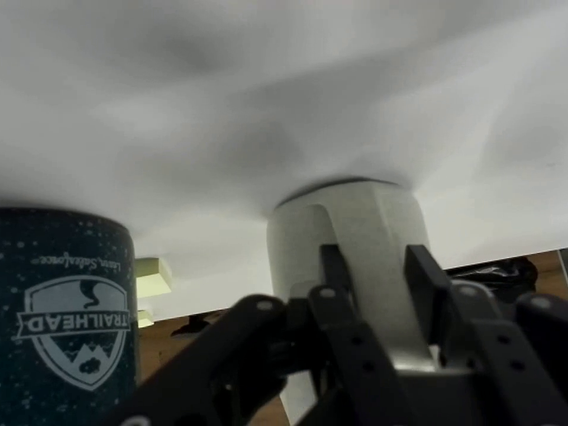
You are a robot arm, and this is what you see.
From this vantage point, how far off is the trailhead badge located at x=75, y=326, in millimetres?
165 millimetres
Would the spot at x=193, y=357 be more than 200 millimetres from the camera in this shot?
No
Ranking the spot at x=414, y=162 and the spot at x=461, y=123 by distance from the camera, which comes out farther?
The spot at x=414, y=162
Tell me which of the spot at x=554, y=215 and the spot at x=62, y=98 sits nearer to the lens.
The spot at x=62, y=98
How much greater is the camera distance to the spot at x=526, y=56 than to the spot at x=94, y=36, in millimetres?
26 millimetres
